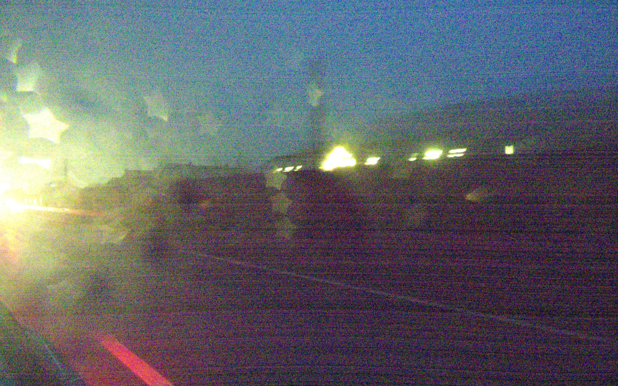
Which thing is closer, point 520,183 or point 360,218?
point 520,183

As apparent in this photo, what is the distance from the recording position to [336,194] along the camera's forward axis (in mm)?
8127

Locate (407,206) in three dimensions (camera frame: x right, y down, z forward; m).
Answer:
(2.23, 0.30, 6.92)

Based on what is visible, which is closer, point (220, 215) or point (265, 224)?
point (265, 224)

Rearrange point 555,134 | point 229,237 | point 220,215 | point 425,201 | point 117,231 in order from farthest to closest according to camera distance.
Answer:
point 117,231 → point 220,215 → point 229,237 → point 425,201 → point 555,134

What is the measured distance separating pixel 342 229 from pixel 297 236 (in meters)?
1.50

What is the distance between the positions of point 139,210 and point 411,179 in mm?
14304

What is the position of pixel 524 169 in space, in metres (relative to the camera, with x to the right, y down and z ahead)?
(3.80, -0.38, 5.54)

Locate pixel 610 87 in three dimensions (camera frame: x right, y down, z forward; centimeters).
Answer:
(467, -155, 490)

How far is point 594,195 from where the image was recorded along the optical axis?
4.93 m

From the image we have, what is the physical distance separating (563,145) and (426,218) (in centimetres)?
258

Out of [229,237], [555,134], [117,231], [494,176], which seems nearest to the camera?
[555,134]

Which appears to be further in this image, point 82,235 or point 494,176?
point 82,235

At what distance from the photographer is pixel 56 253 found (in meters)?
8.86

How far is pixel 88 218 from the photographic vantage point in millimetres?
18925

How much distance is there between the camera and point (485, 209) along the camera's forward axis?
19.3 feet

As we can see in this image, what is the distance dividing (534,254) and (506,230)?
1.04 metres

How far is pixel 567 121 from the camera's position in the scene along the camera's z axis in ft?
17.1

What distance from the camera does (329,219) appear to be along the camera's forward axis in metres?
8.34

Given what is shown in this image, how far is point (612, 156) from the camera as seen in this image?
189 inches

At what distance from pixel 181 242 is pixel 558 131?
10.5 meters

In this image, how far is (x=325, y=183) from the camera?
838cm

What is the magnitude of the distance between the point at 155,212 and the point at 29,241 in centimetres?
463
